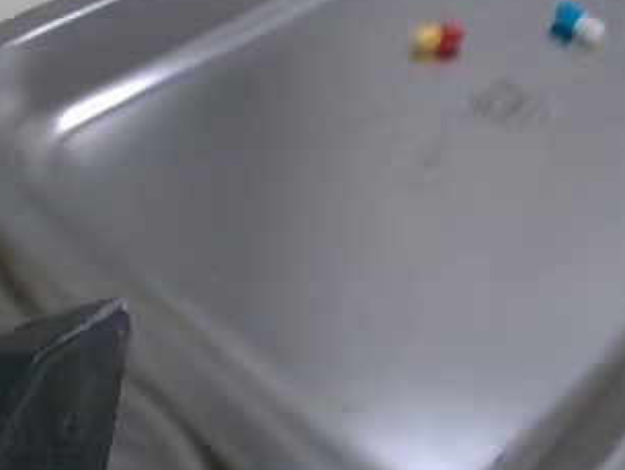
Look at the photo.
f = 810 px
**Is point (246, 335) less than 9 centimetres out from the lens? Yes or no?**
No

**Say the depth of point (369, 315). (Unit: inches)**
~7.9 inches

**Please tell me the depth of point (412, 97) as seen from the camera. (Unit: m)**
~0.261 metres

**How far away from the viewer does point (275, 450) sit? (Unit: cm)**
~15.3 centimetres

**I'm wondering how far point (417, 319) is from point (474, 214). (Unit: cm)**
~4.2 centimetres

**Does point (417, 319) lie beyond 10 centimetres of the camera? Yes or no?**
Yes

